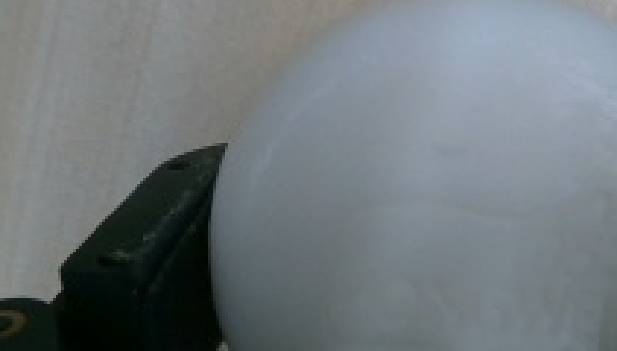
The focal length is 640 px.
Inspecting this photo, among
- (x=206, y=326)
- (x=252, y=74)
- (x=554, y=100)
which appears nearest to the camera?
(x=554, y=100)

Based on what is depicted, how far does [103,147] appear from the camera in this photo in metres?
0.127

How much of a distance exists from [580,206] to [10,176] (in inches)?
4.24

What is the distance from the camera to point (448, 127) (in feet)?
0.220

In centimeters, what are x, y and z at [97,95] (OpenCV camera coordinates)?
(-3.9, -1.5, 12.5)

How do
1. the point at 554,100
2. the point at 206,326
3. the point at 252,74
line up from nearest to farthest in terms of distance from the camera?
1. the point at 554,100
2. the point at 206,326
3. the point at 252,74

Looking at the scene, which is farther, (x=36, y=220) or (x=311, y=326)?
(x=36, y=220)

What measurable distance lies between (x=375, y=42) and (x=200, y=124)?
59 mm

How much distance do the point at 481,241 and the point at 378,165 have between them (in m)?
0.014

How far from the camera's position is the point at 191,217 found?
82 mm

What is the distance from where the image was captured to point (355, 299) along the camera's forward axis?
72 mm

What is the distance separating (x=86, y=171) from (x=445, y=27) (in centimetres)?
8.3

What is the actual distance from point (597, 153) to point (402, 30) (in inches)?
1.02

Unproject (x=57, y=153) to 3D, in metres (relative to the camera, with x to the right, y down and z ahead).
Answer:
(-0.047, -0.004, 0.129)

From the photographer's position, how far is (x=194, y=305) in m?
0.083

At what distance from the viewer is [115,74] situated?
12.4 centimetres

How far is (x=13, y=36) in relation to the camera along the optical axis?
12.6 cm

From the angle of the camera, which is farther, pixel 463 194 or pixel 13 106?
pixel 13 106

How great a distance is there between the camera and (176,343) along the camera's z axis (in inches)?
3.07

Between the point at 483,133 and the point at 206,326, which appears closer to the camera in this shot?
the point at 483,133

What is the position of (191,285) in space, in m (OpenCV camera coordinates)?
(-0.014, 0.013, 0.082)

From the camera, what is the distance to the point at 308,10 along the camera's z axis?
0.117m
